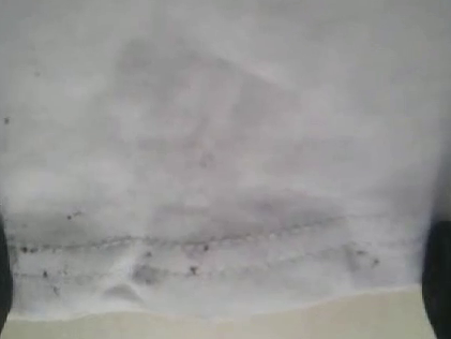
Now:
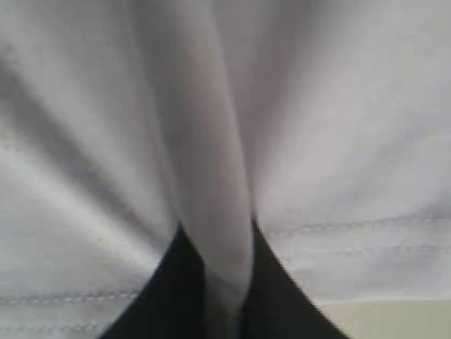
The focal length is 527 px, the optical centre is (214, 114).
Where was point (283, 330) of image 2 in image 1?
on the gripper
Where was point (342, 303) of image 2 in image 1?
[383, 293]
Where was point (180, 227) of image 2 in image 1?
moved
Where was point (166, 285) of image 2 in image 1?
on the gripper
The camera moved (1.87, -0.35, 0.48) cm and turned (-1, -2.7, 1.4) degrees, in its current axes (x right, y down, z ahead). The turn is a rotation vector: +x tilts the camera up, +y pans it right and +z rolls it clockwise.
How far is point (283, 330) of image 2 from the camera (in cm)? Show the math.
Same point in image 1: it moves with the camera, so can't triangulate
Depth by eye ~ 7.5 cm
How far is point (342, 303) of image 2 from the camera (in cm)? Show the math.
Same point in image 1: (383, 293)
Lens distortion: small
With the camera's turn undone = (383, 293) rotated by (1, 2.7, -1.4) degrees = (414, 281)
Disparity in x = 414 - 342 = 72 px
Pixels from centre = 414 - 214 = 200 px
Depth = (focal length * move right - pixels from centre * move ahead) / disparity = (527 * 1.87 - 200 * 0.48) / 72 = (985.49 - 96) / 72 = 889.49 / 72 = 12.4 cm
